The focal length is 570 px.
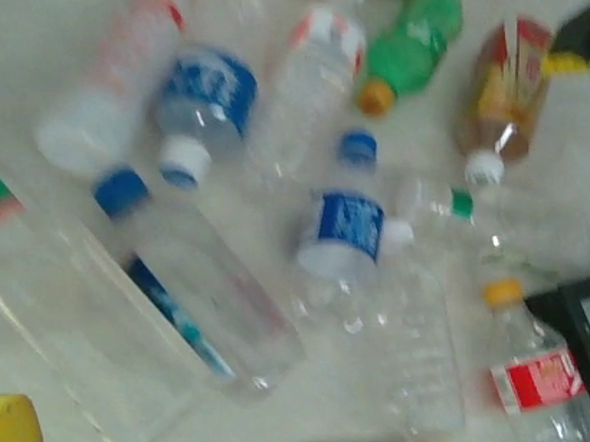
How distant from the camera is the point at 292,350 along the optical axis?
1.137ft

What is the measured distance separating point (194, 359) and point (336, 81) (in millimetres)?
230

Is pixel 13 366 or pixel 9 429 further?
pixel 13 366

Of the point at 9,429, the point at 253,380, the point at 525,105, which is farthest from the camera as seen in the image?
the point at 525,105

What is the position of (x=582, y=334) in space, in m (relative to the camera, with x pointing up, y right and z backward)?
(-0.090, 0.227, -0.437)

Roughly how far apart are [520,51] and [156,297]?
392 mm

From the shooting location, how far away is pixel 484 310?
18.23 inches

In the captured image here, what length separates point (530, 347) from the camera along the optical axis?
1.332ft

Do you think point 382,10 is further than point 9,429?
Yes

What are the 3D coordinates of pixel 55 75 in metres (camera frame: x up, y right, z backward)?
(0.104, -0.170, -0.406)

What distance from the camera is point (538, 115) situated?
492mm

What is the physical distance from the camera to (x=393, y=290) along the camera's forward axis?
0.438 m

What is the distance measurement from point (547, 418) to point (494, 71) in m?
0.296

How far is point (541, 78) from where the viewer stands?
1.642 feet

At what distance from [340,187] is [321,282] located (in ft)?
0.280

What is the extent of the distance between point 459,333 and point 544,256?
0.299ft

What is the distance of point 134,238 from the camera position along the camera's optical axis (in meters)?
0.336

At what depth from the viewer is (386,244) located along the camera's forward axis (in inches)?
16.65

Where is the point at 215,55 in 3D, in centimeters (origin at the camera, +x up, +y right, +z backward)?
(11.3, -5.4, -38.5)

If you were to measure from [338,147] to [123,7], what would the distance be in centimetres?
20.3

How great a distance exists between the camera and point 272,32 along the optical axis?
49.3 centimetres

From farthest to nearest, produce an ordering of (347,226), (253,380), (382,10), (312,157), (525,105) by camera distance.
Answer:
(382,10), (525,105), (312,157), (347,226), (253,380)

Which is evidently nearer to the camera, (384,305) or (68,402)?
(68,402)
